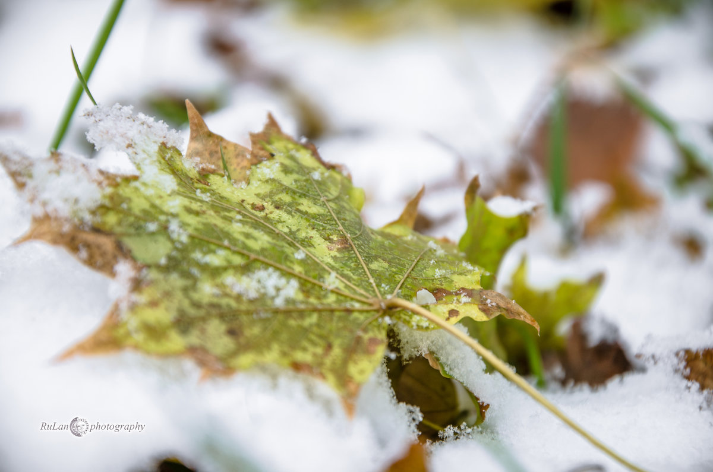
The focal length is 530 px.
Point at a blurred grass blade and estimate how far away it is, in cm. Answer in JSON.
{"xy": [558, 151], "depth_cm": 19.8}
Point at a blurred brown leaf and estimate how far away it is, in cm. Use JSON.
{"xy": [599, 155], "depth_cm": 24.9}
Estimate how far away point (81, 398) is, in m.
0.08
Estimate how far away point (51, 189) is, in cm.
7.5
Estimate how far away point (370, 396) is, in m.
0.09
